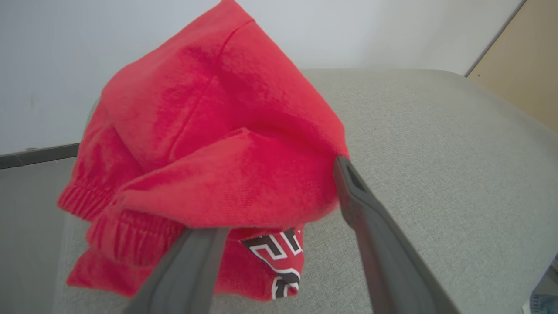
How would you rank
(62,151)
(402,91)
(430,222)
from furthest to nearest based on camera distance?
(62,151) > (402,91) > (430,222)

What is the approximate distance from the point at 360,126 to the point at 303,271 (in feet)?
0.746

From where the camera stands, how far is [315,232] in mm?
205

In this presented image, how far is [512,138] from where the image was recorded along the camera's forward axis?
0.408 meters

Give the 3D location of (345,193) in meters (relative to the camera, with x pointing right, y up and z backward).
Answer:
(0.026, -0.008, -0.087)

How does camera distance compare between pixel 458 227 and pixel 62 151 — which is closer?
pixel 458 227

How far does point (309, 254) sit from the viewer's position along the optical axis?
0.625 feet

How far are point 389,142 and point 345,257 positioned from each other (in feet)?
0.628

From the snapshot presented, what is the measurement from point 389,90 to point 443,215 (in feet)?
0.910

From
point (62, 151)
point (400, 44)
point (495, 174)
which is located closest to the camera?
point (495, 174)

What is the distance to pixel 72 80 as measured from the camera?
49.2 cm

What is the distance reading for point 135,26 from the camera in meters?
0.464

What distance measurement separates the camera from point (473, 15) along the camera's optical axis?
72.4cm

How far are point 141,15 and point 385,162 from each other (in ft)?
1.875

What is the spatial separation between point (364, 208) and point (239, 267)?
3.69 inches

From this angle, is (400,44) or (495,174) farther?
(400,44)

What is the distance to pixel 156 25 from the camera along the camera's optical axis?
475 millimetres

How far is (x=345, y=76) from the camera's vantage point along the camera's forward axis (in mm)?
440

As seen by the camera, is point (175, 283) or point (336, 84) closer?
point (175, 283)

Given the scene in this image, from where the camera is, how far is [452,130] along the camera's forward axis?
371 millimetres

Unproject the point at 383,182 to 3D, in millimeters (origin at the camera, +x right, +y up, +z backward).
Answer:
(123, -11, -257)

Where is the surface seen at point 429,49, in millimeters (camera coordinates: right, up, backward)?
(555, 463, -789)

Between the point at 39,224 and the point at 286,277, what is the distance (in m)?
0.725
